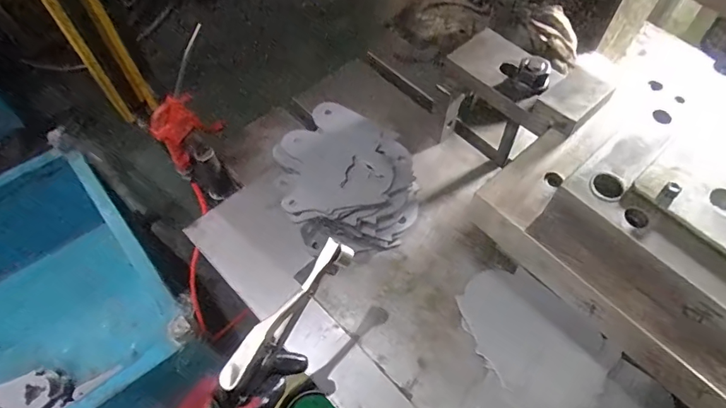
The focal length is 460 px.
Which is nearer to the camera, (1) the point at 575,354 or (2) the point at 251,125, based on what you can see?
(1) the point at 575,354

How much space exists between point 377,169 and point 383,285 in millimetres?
146

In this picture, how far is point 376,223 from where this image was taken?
562mm

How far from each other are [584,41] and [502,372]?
599mm

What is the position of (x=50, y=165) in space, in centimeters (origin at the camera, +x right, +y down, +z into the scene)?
(-92.3, -11.2, 139.4)

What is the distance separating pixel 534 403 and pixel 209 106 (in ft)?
1.833

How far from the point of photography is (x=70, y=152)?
1.425m

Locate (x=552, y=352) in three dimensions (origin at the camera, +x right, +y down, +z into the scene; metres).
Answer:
(0.211, 0.165, 0.502)

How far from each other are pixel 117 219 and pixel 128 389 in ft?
1.926

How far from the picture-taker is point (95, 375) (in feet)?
4.167

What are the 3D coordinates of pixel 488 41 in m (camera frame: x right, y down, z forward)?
(0.157, -0.204, 0.584)

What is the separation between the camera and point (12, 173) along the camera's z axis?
1370mm

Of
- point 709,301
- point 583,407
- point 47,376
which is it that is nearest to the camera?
point 709,301

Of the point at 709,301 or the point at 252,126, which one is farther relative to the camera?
the point at 252,126

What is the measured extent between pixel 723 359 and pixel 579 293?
117 millimetres

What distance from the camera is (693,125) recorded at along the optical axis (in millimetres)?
443

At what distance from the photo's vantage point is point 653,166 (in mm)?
413

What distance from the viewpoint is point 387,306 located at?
0.557 metres

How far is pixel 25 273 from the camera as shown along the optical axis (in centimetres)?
146.2

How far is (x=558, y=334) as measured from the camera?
0.510m

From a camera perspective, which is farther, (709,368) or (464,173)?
(464,173)

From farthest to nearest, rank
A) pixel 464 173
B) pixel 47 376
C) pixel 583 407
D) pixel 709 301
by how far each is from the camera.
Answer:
pixel 47 376
pixel 464 173
pixel 583 407
pixel 709 301

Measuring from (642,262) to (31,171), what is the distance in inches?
61.63
